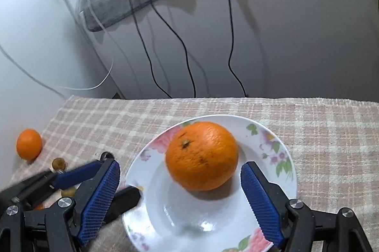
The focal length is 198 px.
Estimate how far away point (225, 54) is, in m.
0.437
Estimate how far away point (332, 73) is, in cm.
34.6
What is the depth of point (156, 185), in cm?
21.3
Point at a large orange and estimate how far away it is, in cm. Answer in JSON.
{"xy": [202, 155], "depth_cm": 16.7}
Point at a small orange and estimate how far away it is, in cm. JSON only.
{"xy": [29, 144], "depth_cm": 34.1}
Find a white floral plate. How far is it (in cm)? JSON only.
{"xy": [193, 233], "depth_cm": 16.7}
